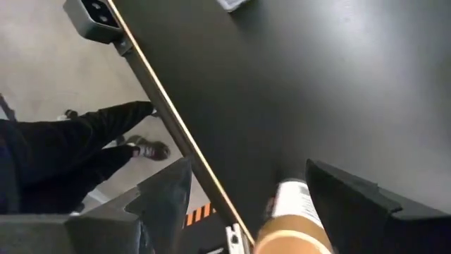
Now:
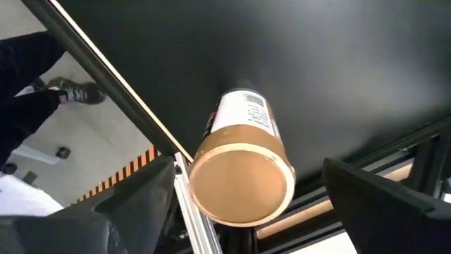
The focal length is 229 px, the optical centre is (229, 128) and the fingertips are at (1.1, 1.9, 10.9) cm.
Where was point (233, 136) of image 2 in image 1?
[289, 224]
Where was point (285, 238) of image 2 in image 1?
out of view
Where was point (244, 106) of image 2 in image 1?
[299, 198]
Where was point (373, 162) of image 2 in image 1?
out of view
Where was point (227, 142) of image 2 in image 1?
[284, 229]
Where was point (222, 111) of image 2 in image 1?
[280, 199]
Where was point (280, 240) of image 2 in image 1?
out of view
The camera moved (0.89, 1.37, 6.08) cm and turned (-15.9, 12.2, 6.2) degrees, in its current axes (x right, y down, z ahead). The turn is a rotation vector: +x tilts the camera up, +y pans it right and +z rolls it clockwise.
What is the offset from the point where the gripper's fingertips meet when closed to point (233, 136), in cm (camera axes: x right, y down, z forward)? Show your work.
Match in image 1: (289, 224)
Lens distortion: small
Corrected for the turn = (289, 224) rotated by (15.9, -12.2, -6.2) degrees = (242, 150)
Disparity in y = 150 - 136 = 14 px
Pixels from centre = 150 - 128 = 22 px
Depth = (focal length * move down - pixels from centre * move ahead) / disparity = (229 * 1.37 - 22 * 6.08) / 14 = (313.73 - 133.76) / 14 = 179.97 / 14 = 12.9 cm
Right of the camera = (x - centre x) * depth / focal length = (233 - 229) * 12.9 / 229 = 0.2 cm
Down from the camera = (y - centre y) * depth / focal length = (136 - 128) * 12.9 / 229 = 0.5 cm
Offset = (right, down, depth) - fingertips = (0.2, 0.5, 12.9) - (1.1, 1.9, 10.9) = (-0.9, -1.4, 2.0) cm
Would the fingertips close on that exact spot? no
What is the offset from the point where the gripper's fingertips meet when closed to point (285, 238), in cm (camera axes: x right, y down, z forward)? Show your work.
Match in image 1: out of view, so can't triangulate
Depth by eye ≈ 27.6 cm
Right of the camera = (x - centre x) * depth / focal length = (285 - 229) * 27.6 / 229 = 6.7 cm
Down from the camera = (y - centre y) * depth / focal length = (238 - 128) * 27.6 / 229 = 13.3 cm
Offset = (right, down, depth) - fingertips = (6.7, 13.3, 27.6) - (1.1, 1.9, 10.9) = (5.6, 11.4, 16.7) cm
Would the fingertips close on that exact spot? no
